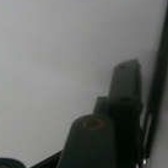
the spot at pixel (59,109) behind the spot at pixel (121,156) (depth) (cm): 4.9
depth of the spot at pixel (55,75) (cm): 12.0
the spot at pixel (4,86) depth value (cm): 12.5
